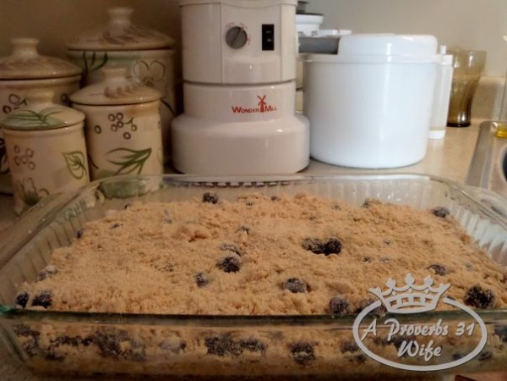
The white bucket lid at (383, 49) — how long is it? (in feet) I make the white bucket lid at (383, 49) about 0.7 feet.
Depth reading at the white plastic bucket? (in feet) I'd say 4.4 feet.
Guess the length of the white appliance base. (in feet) around 0.7 feet
